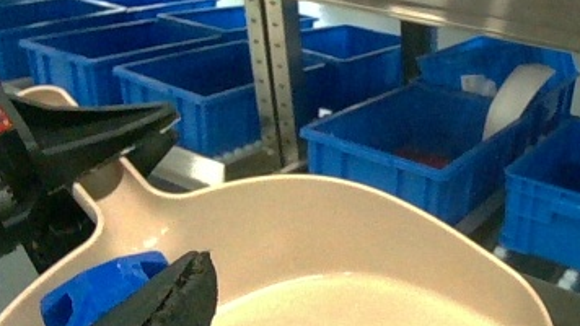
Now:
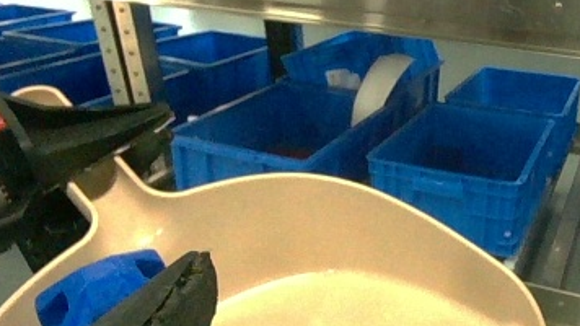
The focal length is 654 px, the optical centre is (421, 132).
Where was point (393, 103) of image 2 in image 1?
[529, 115]
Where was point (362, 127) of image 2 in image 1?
[498, 139]
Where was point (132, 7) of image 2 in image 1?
[283, 0]
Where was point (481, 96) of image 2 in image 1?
out of view
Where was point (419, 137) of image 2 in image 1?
[556, 154]
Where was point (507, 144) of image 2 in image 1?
out of view
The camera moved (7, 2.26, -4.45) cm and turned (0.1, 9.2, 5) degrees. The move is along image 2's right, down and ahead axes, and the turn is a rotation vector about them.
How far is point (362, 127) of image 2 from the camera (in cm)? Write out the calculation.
In image 1: (498, 139)
Lens distortion: small
Corrected for the turn = (498, 139) rotated by (-0.1, -9.2, -5) degrees = (393, 138)
Shift in x = 393 - 362 = 31 px
Pixels from centre = 393 - 421 = -28 px
Depth = (focal length · move right - pixels from centre · move ahead) / shift = (654 · 7 - (-28) · (-4.45)) / 31 = (4578 - 124.6) / 31 = 4453.4 / 31 = 143.7 cm
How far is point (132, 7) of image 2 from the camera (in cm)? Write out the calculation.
In image 1: (283, 0)
Lens distortion: small
Corrected for the turn = (283, 0) rotated by (-0.1, -9.2, -5) degrees = (157, 12)
Shift in x = 157 - 132 = 25 px
Pixels from centre = 157 - 421 = -264 px
Depth = (focal length · move right - pixels from centre · move ahead) / shift = (654 · 7 - (-264) · (-4.45)) / 25 = (4578 - 1174.8) / 25 = 3403.2 / 25 = 136.1 cm
